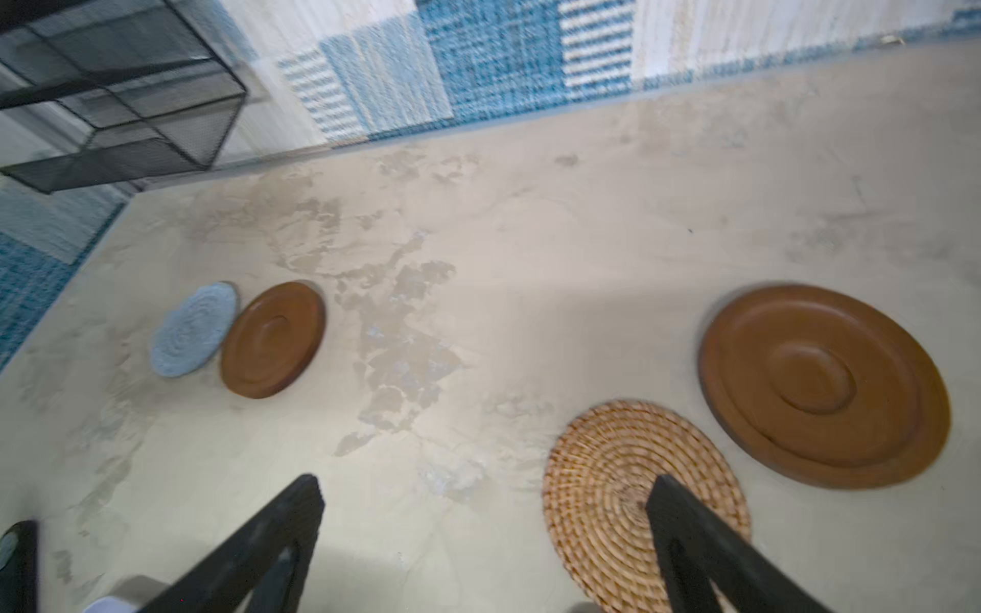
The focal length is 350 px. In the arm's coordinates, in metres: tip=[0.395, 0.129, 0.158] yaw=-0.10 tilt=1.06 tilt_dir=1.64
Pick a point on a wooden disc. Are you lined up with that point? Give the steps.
Wooden disc: at (822, 386)
Going straight down, the gripper lands at: (547, 519)
Offset right in the image ~ 0.162 m
Offset up in the image ~ 0.058 m
Image right, in the arm's axes = (cos(yaw), sin(yaw)) = (cos(-0.10), sin(-0.10)) = (0.995, -0.100)
Image up, in the arm's axes = (-sin(yaw), cos(yaw)) = (0.100, 0.995)
Move = offset right * image right + offset up * image up = 0.162 * (0.995, -0.100) + 0.058 * (0.100, 0.995) = (0.167, 0.042) m
Target = tip + move = (0.395, 0.129) + (0.167, 0.042) = (0.562, 0.171) m
Distance to move = sqrt(0.167**2 + 0.042**2) = 0.172 m
Lined up (within 0.02 m)? 0.172 >= 0.02, so no
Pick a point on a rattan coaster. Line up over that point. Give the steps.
Rattan coaster: at (628, 441)
Going straight down, the gripper lands at: (547, 519)
Offset right in the image ~ 0.054 m
Offset up in the image ~ 0.038 m
Image right, in the arm's axes = (cos(yaw), sin(yaw)) = (cos(-0.10), sin(-0.10)) = (0.995, -0.100)
Image up, in the arm's axes = (-sin(yaw), cos(yaw)) = (0.100, 0.995)
Move = offset right * image right + offset up * image up = 0.054 * (0.995, -0.100) + 0.038 * (0.100, 0.995) = (0.058, 0.032) m
Target = tip + move = (0.395, 0.129) + (0.058, 0.032) = (0.453, 0.161) m
Distance to move = sqrt(0.058**2 + 0.032**2) = 0.066 m
Lined up to begin with (within 0.02 m)? 0.066 >= 0.02, so no
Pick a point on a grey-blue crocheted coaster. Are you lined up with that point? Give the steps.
Grey-blue crocheted coaster: at (195, 326)
Going straight down, the gripper lands at: (547, 519)
Offset right in the image ~ -0.362 m
Offset up in the image ~ 0.173 m
Image right, in the arm's axes = (cos(yaw), sin(yaw)) = (cos(-0.10), sin(-0.10)) = (0.995, -0.100)
Image up, in the arm's axes = (-sin(yaw), cos(yaw)) = (0.100, 0.995)
Move = offset right * image right + offset up * image up = -0.362 * (0.995, -0.100) + 0.173 * (0.100, 0.995) = (-0.343, 0.208) m
Target = tip + move = (0.395, 0.129) + (-0.343, 0.208) = (0.052, 0.337) m
Distance to move = sqrt((-0.343)**2 + 0.208**2) = 0.401 m
Lined up (within 0.02 m)? 0.401 >= 0.02, so no
